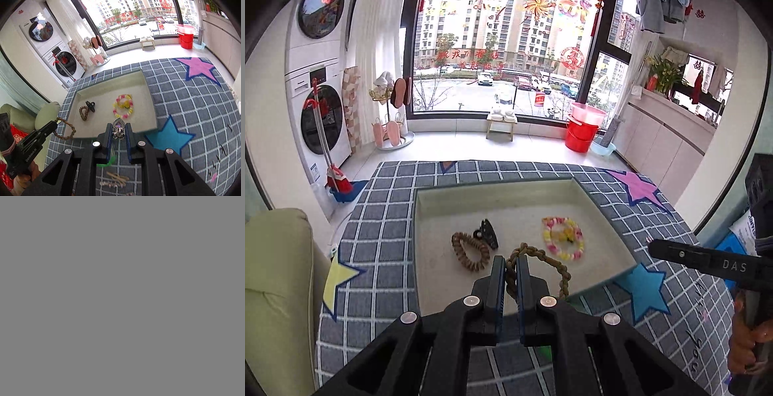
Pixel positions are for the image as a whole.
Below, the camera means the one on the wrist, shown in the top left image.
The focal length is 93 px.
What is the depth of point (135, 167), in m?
0.168
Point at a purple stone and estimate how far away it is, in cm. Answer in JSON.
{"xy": [119, 128], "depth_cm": 12.1}
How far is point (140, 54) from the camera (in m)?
1.482
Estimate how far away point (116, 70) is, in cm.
40.2
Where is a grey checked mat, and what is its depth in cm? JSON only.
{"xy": [188, 105], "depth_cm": 19.7}
